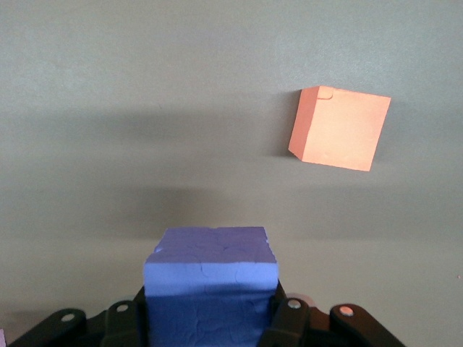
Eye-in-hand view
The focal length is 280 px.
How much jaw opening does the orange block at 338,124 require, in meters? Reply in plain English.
Somewhere near 0.076 m.
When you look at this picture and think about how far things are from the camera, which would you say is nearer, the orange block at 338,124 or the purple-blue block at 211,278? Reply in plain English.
The purple-blue block, it seems.
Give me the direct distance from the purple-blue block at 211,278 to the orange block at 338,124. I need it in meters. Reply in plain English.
roughly 0.165 m
